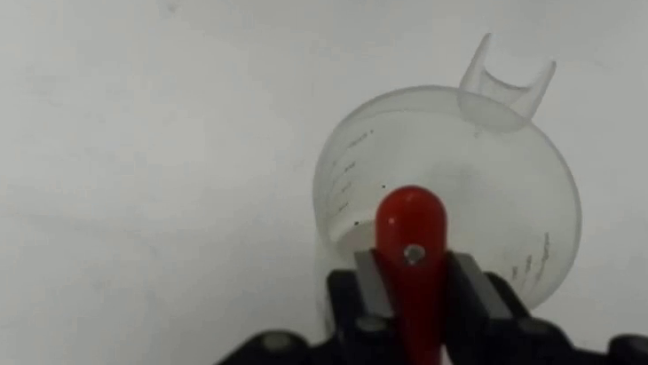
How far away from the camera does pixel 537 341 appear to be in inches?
4.93

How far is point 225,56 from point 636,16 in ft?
0.72

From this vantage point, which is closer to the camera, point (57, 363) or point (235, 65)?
point (57, 363)

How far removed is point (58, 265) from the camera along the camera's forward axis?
272 millimetres

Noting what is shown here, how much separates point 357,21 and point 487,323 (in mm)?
243

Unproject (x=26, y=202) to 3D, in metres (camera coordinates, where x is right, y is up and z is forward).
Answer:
(-0.132, -0.009, 0.283)

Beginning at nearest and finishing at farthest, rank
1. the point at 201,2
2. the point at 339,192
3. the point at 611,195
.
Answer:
the point at 339,192, the point at 611,195, the point at 201,2

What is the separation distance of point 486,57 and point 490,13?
0.03 meters

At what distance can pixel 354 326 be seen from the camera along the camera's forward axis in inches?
5.13

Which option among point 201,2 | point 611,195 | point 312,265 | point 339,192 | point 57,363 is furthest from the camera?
point 201,2

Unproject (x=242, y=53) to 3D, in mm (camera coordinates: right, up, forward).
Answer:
(-41, 65, 332)

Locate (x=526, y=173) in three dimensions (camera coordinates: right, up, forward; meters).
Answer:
(0.064, 0.003, 0.211)

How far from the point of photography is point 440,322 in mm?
159

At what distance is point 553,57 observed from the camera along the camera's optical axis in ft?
1.13

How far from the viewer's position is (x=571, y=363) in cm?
12.1

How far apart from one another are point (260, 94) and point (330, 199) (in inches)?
5.02

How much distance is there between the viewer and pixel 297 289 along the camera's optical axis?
277mm

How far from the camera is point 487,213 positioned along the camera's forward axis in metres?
0.21

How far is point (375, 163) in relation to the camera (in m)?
0.21

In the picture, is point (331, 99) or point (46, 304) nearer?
point (46, 304)

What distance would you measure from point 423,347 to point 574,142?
0.644ft

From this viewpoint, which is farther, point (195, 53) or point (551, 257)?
point (195, 53)

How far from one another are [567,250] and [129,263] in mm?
175
